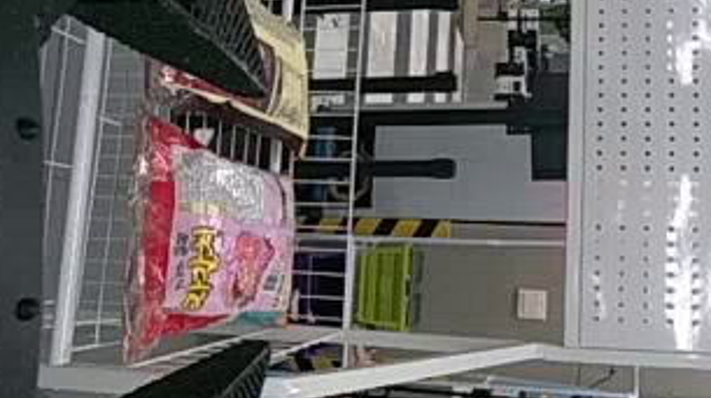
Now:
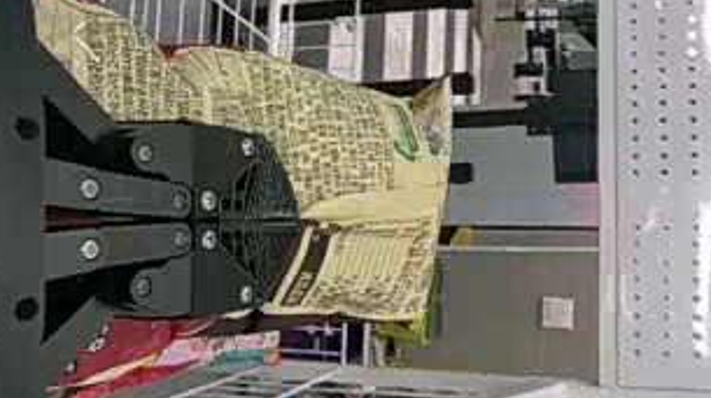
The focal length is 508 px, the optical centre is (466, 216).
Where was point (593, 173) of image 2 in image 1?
[564, 169]
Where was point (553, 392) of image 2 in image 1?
[526, 350]
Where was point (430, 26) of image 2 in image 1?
[413, 24]
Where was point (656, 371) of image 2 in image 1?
[612, 334]
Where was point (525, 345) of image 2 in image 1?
[501, 335]
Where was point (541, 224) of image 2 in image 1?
[519, 220]
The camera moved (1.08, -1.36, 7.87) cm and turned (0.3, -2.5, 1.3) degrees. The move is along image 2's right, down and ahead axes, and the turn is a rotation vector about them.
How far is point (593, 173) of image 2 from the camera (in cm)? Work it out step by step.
In image 1: (564, 169)
Lens distortion: small
Without the rotation = (564, 169) rotated by (-0.3, 2.5, -1.3) degrees = (586, 169)
Disparity in x = 586 − 593 = -7 px, too small to triangulate
Depth by eye ≈ 148.7 cm
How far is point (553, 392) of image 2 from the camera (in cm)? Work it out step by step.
In image 1: (526, 350)
Lens distortion: small
Without the rotation = (526, 350) rotated by (-0.3, 2.5, -1.3) degrees = (552, 352)
Disparity in y = 352 − 392 = -40 px
Pixels from centre = 352 − 216 = 136 px
Depth = (focal length × move down − pixels from centre × move ahead) / disparity = (508 × (-1.36) − 136 × 7.87) / (-40) = (-690.88 − 1070.32) / (-40) = -1761.2 / (-40) = 44.0 cm
